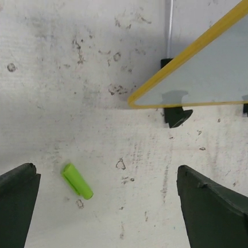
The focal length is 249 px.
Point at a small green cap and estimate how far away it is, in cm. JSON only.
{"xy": [77, 181], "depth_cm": 23.9}
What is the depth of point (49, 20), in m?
0.210
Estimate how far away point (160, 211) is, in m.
0.310
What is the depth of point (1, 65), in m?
0.200
